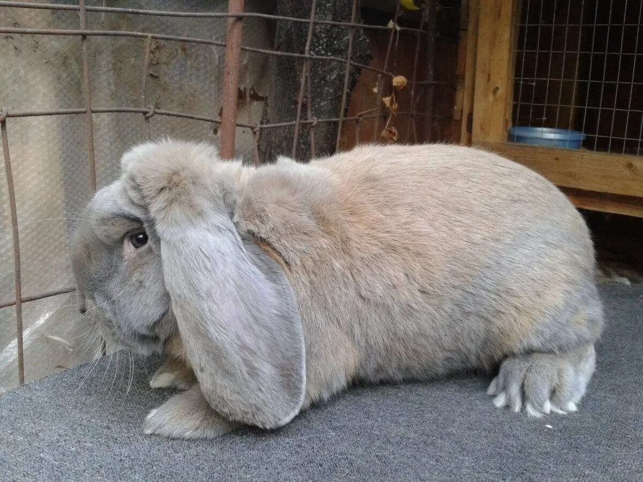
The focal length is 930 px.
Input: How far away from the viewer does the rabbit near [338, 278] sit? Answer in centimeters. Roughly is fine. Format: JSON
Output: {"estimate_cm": 80}
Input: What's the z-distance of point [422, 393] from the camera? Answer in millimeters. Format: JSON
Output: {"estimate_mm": 854}
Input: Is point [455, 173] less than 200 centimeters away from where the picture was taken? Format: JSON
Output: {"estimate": true}
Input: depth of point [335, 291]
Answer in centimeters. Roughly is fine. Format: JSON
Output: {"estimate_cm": 80}
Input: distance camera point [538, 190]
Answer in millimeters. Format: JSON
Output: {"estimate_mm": 881}
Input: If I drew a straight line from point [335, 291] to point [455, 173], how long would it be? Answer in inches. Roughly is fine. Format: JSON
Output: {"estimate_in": 7}
